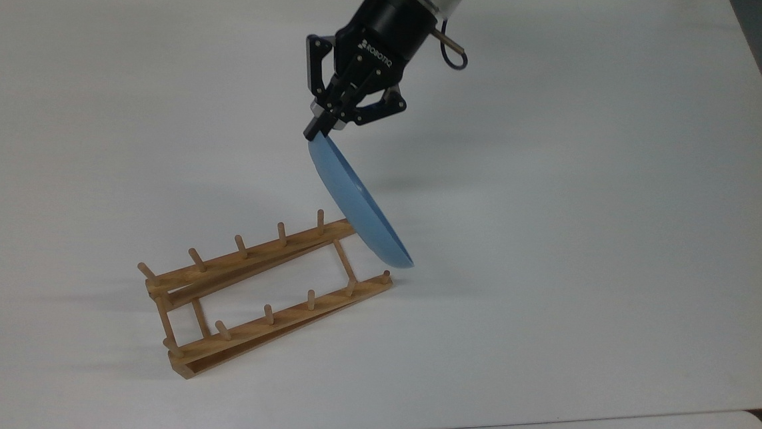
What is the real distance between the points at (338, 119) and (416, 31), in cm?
12.2
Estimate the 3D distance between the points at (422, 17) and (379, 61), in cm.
6.4
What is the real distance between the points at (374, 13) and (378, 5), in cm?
0.8
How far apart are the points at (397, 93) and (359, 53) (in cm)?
6.6
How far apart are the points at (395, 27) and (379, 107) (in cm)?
8.9
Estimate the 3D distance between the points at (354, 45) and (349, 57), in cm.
1.4
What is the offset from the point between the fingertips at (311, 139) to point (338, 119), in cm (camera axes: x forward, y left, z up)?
-0.9, -3.0, 2.1
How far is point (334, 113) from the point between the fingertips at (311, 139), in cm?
3.9
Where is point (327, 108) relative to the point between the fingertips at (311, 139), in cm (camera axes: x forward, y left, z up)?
-2.1, -1.8, 3.1
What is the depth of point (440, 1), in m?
0.580
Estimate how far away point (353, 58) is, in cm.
60.5
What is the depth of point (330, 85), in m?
0.635
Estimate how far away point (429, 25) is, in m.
0.599
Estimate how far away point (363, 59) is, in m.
0.606
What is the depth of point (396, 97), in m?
0.642
